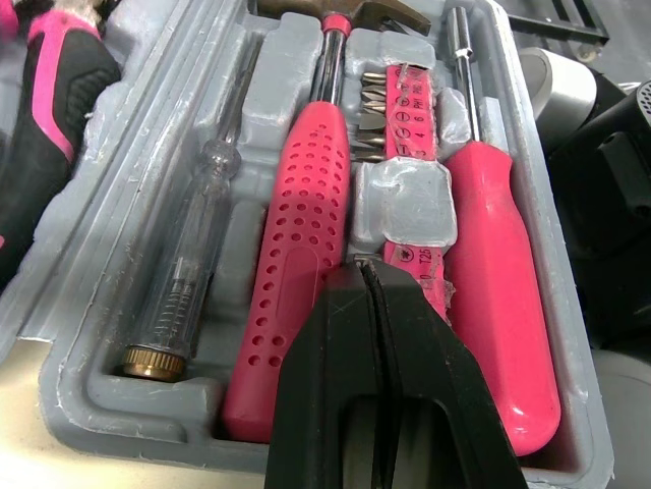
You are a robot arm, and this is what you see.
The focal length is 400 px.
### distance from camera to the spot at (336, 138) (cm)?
about 11.6 cm

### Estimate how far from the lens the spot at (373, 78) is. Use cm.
about 14.3 cm

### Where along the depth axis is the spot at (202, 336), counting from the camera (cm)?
about 9.6 cm

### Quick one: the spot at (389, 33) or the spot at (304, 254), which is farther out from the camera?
the spot at (389, 33)

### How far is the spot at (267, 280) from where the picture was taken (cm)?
about 9.3 cm

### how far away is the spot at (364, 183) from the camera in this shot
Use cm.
about 11.7 cm

